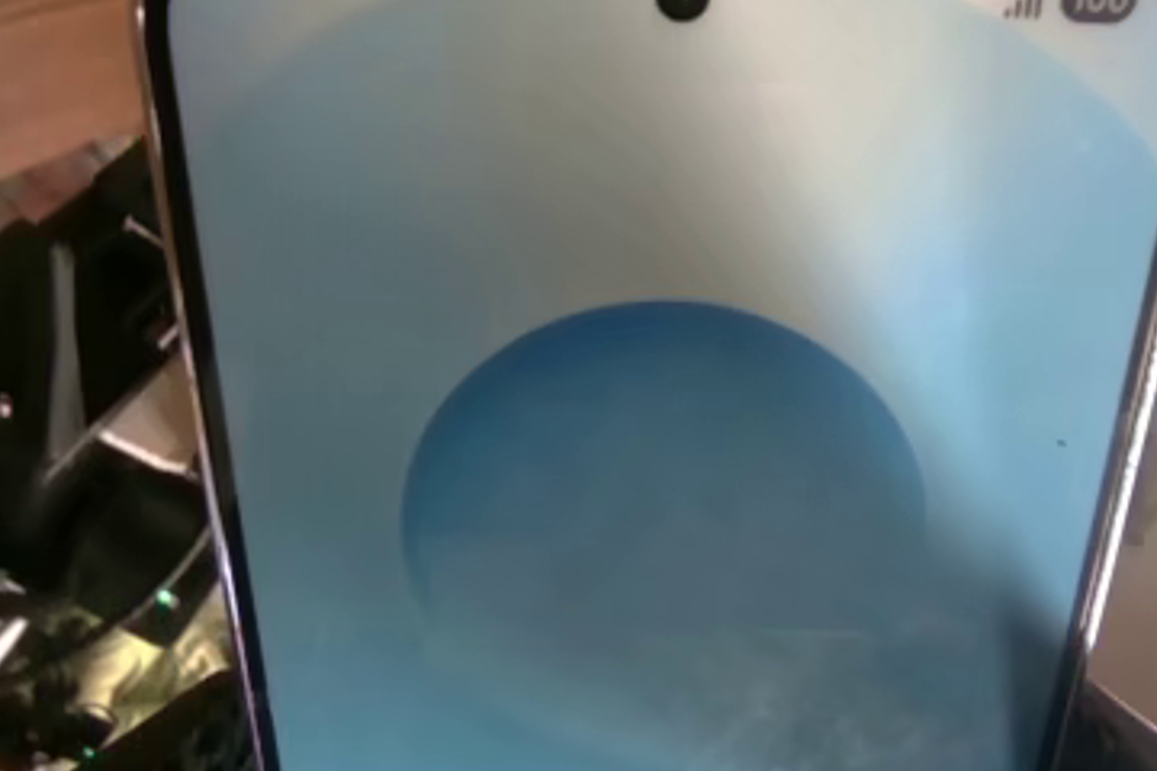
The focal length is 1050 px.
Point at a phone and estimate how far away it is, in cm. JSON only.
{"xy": [679, 194], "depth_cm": 7.2}
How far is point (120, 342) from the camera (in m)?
0.37
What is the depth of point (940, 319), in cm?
7.4
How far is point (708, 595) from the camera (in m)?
0.08
